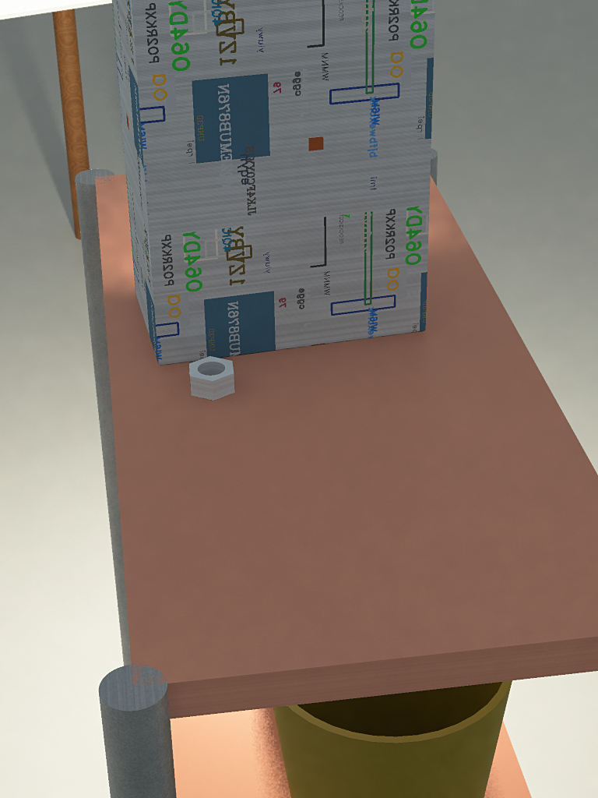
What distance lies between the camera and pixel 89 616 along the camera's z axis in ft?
4.48

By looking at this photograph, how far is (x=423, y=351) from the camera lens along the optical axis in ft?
1.92

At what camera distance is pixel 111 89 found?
2546mm

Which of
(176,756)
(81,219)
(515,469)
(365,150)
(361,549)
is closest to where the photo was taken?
(361,549)

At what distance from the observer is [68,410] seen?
1.67 metres

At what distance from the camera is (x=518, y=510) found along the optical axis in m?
0.49

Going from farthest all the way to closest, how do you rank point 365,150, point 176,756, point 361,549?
point 176,756 → point 365,150 → point 361,549

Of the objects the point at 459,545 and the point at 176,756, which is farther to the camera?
the point at 176,756

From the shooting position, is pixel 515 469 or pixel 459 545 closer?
pixel 459 545

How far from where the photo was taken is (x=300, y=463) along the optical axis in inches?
20.51

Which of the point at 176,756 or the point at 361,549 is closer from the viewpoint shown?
the point at 361,549

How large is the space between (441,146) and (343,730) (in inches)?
73.24

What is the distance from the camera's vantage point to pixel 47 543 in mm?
1460

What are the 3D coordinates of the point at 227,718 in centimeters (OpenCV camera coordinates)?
(-3.2, 14.4, 68.6)

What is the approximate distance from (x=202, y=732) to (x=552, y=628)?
10.82 inches

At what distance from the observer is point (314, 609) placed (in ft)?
1.49

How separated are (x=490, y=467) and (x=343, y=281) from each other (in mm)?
104

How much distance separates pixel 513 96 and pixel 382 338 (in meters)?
1.97

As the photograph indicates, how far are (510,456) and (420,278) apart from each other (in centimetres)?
9.5

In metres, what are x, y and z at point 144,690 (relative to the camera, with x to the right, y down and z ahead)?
(-0.043, 0.081, 0.424)

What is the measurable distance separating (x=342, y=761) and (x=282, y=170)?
21.1 centimetres

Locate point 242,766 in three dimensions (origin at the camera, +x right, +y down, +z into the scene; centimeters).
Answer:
(-2.5, 16.0, 66.1)

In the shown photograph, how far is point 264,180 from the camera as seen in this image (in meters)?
0.55
